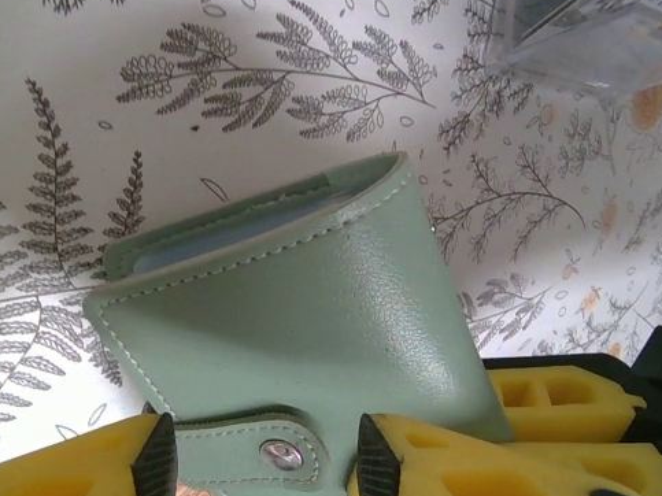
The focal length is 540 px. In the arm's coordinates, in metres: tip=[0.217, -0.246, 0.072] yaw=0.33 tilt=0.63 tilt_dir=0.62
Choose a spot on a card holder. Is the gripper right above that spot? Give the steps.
Card holder: pixel (293, 313)
Spot straight below the gripper: (200, 381)
Offset right in the image ~ 0.014 m
Offset up in the image ~ 0.016 m
Image right, in the arm's axes = (cos(yaw), sin(yaw)) = (cos(0.33), sin(0.33)) = (0.946, 0.324)
Image up, in the arm's axes = (-sin(yaw), cos(yaw)) = (-0.324, 0.946)
Move = offset right * image right + offset up * image up = 0.014 * (0.946, 0.324) + 0.016 * (-0.324, 0.946) = (0.008, 0.020) m
Goal = tip + move = (0.217, -0.246) + (0.008, 0.020) = (0.225, -0.226) m
Length of the move = sqrt(0.008**2 + 0.020**2) = 0.022 m
Lined up (within 0.02 m)? 0.022 >= 0.02, so no
